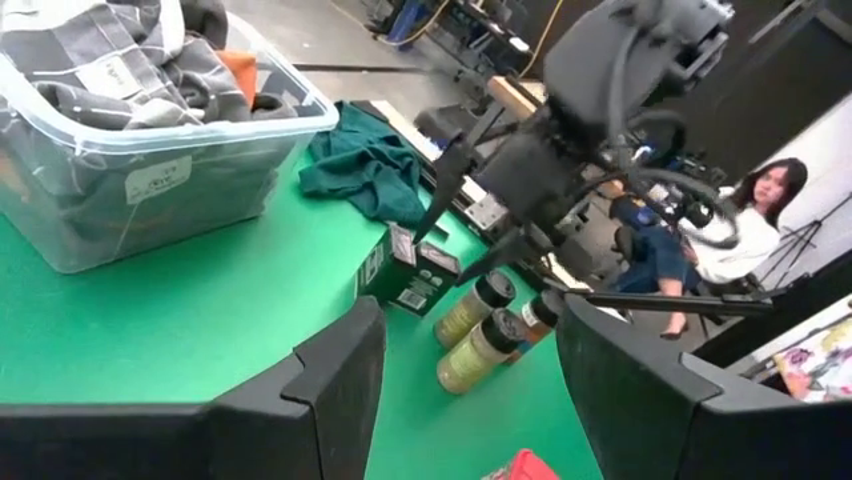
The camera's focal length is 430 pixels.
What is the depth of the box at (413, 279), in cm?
51.1
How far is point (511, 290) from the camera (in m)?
0.501
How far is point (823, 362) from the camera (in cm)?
243.9
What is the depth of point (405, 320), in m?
0.519
